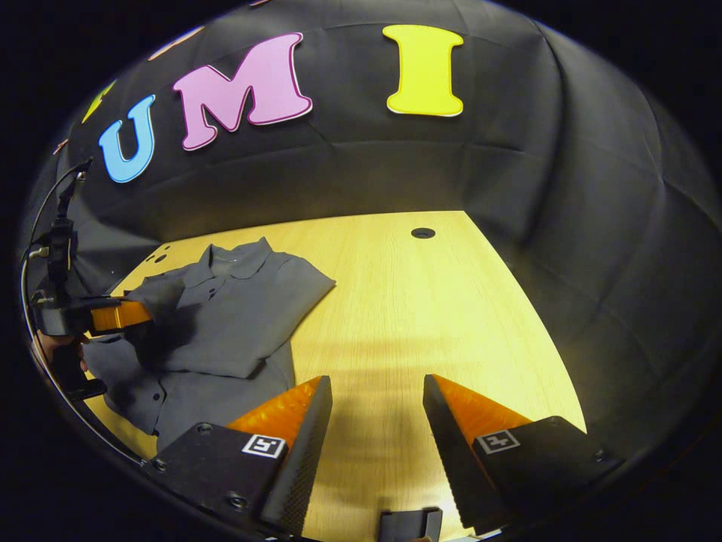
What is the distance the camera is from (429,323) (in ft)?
0.997

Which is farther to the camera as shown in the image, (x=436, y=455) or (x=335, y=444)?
(x=335, y=444)

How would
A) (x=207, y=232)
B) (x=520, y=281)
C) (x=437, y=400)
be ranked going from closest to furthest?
(x=437, y=400), (x=520, y=281), (x=207, y=232)

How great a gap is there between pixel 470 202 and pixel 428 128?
0.838ft

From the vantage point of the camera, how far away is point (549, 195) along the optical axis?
17.00 inches

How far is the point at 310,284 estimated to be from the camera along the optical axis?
389mm

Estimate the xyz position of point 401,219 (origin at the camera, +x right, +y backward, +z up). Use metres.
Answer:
(0.102, -0.594, 0.149)

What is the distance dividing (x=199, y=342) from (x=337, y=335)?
0.212 meters

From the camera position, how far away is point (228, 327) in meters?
0.321

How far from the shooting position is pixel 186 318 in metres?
0.350

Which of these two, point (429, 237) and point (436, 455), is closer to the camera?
point (436, 455)

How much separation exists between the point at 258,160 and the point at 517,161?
0.627m

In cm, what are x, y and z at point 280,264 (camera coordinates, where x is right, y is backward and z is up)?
(-16.1, -46.0, 1.5)

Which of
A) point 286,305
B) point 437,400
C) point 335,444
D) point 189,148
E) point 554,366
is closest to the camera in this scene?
point 437,400

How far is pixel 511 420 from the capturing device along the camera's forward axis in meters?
0.070

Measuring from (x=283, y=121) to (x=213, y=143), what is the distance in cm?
19.0

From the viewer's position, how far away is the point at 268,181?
53.8cm

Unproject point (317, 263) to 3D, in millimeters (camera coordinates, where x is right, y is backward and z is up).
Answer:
(-87, -469, 16)

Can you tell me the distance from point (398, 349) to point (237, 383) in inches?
8.21

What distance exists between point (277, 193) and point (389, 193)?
28.9 centimetres

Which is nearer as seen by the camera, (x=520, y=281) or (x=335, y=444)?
(x=335, y=444)

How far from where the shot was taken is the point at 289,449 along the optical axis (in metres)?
0.064

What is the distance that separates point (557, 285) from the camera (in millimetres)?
427
